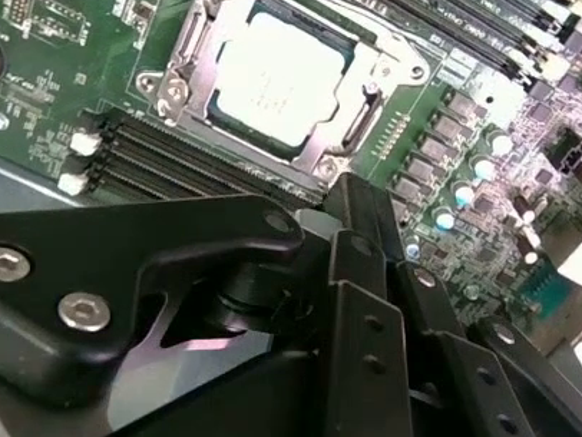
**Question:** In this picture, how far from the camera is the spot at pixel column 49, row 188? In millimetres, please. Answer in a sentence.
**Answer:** Its depth is about 261 millimeters.

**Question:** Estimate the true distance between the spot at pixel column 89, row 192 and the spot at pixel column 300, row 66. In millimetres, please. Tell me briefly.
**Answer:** About 110 millimeters, straight-line.

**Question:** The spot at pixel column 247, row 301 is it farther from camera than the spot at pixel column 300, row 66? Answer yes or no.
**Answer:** No

